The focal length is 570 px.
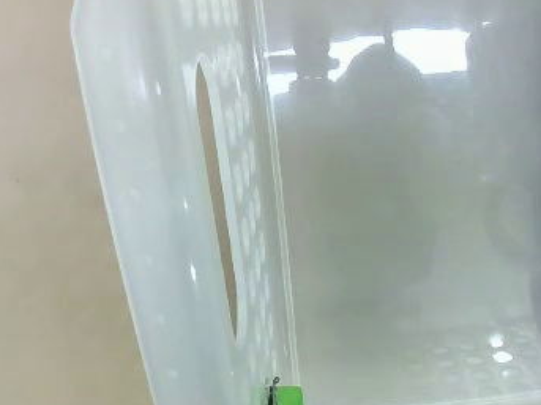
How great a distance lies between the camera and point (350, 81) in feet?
0.56

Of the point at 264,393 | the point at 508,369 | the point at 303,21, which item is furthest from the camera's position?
the point at 508,369

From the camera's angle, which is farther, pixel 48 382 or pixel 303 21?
pixel 48 382

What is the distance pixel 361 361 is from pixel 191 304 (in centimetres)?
13.0

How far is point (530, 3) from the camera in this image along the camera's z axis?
0.16m

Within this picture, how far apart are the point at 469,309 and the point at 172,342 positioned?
5.44 inches

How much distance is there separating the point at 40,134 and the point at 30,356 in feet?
0.29

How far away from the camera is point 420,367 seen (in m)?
0.20

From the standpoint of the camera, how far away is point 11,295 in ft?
0.62

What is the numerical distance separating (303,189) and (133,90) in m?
0.11

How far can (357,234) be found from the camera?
0.18m

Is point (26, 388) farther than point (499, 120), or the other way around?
point (26, 388)

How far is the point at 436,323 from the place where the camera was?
0.19 m

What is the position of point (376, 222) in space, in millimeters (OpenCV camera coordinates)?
(34, 6, 184)

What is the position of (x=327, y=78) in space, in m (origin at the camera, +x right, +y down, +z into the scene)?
(0.017, -0.038, 0.170)

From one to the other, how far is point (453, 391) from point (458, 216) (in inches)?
2.65

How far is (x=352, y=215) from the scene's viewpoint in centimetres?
18.3

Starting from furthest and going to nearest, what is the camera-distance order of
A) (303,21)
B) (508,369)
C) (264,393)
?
(508,369), (303,21), (264,393)

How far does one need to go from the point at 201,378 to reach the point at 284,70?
107mm

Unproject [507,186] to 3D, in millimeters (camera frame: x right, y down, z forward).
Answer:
(78, -6, 178)

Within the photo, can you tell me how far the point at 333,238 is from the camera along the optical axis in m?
0.19

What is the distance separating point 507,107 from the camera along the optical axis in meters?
0.17
